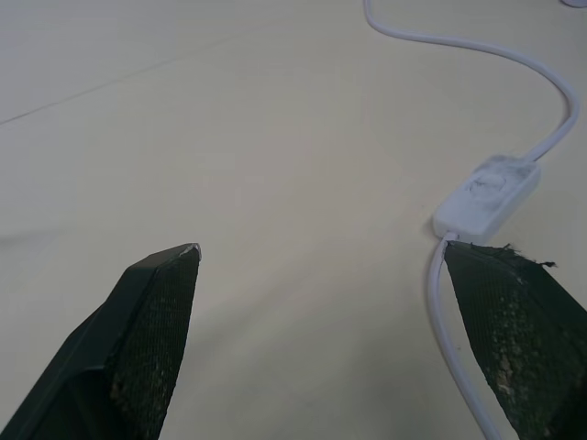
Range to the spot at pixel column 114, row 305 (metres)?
0.065 m
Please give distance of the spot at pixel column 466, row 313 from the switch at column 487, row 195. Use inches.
4.0 in
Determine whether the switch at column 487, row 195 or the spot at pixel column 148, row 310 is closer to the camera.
The spot at pixel column 148, row 310
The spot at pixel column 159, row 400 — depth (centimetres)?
7.1 cm
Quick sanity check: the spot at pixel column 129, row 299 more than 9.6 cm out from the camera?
No
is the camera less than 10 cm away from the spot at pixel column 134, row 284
Yes
